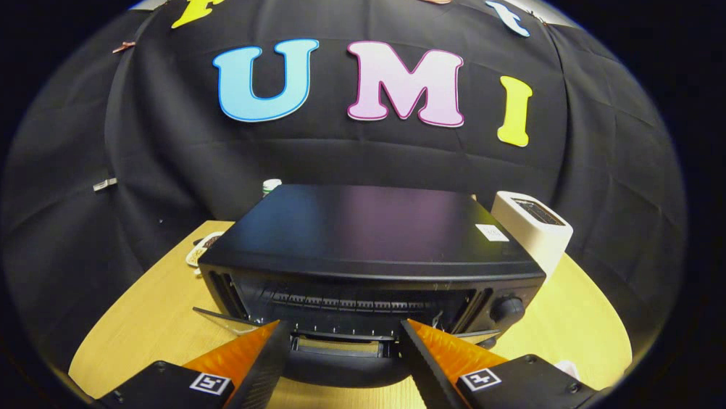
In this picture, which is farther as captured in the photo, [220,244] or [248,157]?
[248,157]

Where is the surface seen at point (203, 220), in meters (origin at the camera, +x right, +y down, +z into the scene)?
(-0.567, 0.052, 0.709)

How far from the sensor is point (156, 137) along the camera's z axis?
21.46 inches

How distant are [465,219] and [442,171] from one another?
0.499 metres

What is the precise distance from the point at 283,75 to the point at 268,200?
0.523 m

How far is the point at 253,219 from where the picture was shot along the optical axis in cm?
23.8

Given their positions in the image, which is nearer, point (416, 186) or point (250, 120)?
point (250, 120)

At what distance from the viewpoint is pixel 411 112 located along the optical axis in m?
0.643

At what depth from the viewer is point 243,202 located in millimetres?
703

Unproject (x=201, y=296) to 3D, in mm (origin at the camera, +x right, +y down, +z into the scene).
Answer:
(-287, 181, 321)

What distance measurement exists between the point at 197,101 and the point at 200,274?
61.2 cm

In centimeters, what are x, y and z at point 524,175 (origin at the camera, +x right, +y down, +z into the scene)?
(60.7, -14.4, 74.1)

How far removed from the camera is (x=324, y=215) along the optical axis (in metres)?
0.250

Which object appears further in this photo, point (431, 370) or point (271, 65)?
point (271, 65)

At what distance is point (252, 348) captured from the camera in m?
0.092

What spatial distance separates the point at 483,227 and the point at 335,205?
174 millimetres

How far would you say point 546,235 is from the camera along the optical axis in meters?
0.343

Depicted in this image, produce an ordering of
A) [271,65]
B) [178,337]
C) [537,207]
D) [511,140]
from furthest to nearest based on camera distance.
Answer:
[511,140], [271,65], [537,207], [178,337]

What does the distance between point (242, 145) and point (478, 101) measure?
756mm

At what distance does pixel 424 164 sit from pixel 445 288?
0.599m

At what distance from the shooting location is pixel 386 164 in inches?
27.57

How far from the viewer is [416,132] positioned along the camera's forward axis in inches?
26.35

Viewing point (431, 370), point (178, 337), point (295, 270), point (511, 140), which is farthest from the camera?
point (511, 140)
